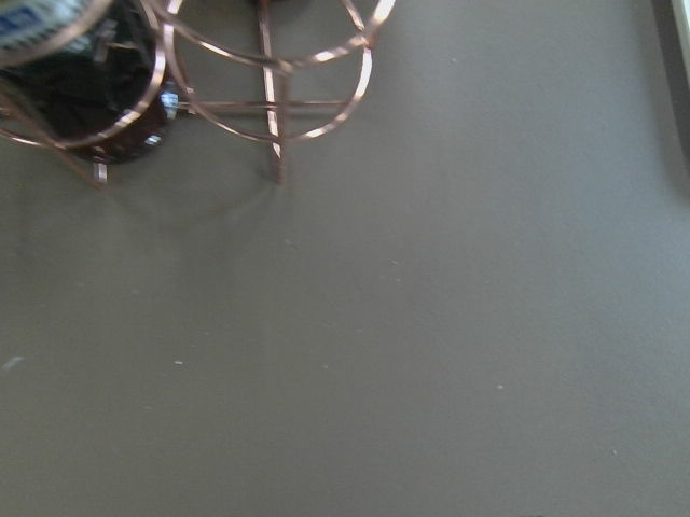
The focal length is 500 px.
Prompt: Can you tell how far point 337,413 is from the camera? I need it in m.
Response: 0.260 m.

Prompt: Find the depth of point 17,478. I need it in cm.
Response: Approximately 23.2 cm.

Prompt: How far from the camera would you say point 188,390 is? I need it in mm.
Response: Around 250 mm.

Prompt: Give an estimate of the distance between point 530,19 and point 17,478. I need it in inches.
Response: About 15.2 in, straight-line.

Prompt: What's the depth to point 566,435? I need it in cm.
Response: I'd estimate 27.9 cm.

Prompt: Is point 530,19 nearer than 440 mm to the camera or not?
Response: yep

